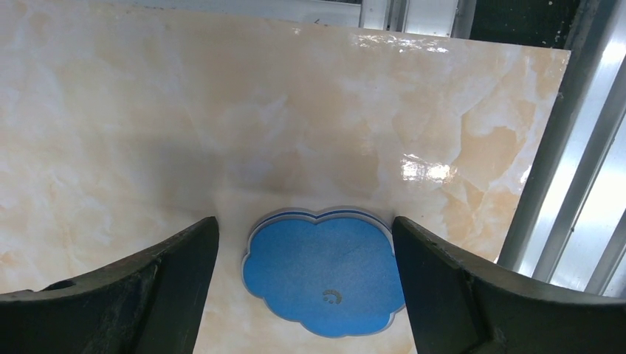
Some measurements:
The estimated depth of the bright blue scalloped coaster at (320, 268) from the camera is sixteen centimetres.
